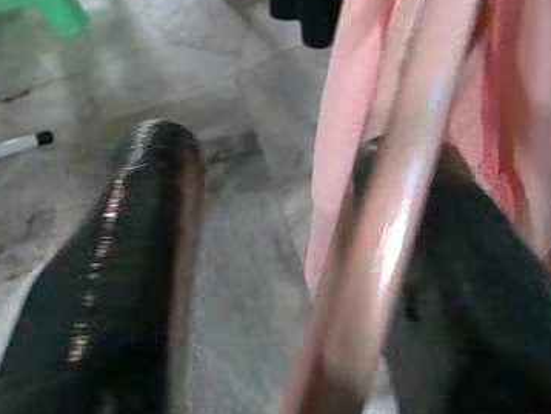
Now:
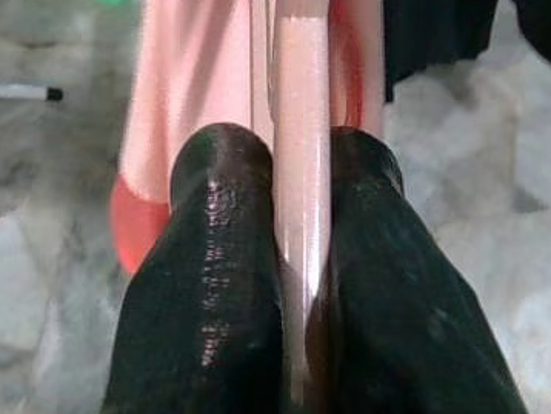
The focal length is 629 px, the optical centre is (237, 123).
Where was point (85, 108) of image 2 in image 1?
[78, 141]
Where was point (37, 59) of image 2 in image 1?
[18, 110]
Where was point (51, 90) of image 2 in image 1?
[40, 135]
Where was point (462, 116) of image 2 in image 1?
hidden
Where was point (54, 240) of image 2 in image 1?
hidden
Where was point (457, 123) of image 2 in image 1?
hidden
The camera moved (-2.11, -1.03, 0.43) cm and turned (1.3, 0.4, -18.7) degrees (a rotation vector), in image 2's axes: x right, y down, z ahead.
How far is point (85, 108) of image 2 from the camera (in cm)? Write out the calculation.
Same point in image 1: (78, 141)
Lens distortion: small
With the camera's turn undone = (78, 141) rotated by (-1.3, -0.4, 18.7) degrees = (74, 102)
Shift in x = 74 - 85 = -11 px
Pixels from centre = 74 - 237 = -163 px
Depth = (focal length · move right - pixels from centre · move ahead) / shift = (629 · (-2.11) - (-163) · 0.43) / (-11) = (-1327.19 - (-70.09)) / (-11) = -1257.1 / (-11) = 114.3 cm
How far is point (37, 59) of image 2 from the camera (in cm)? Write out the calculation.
Same point in image 1: (18, 110)
Lens distortion: small
With the camera's turn undone = (18, 110) rotated by (-1.3, -0.4, 18.7) degrees = (27, 54)
Shift in x = 27 - 37 = -10 px
Pixels from centre = 27 - 237 = -210 px
Depth = (focal length · move right - pixels from centre · move ahead) / shift = (629 · (-2.11) - (-210) · 0.43) / (-10) = (-1327.19 - (-90.3)) / (-10) = -1236.89 / (-10) = 123.7 cm
